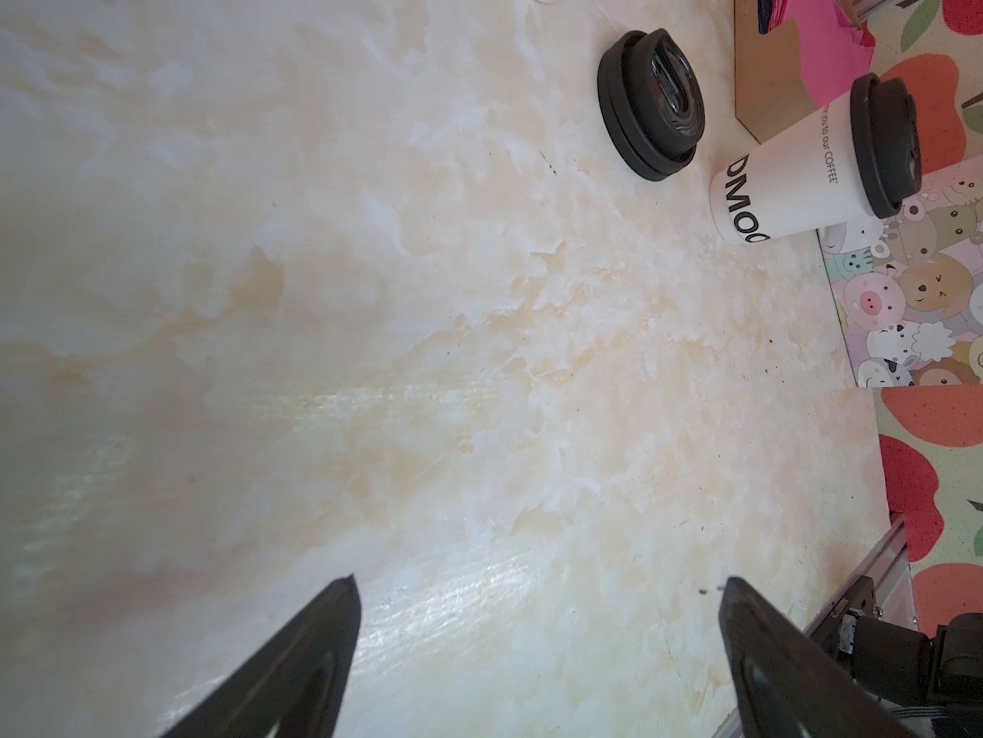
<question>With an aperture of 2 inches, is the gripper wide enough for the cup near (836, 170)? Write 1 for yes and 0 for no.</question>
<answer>0</answer>
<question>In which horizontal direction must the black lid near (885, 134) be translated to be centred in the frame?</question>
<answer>Left</answer>
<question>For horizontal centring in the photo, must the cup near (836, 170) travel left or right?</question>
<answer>Left</answer>
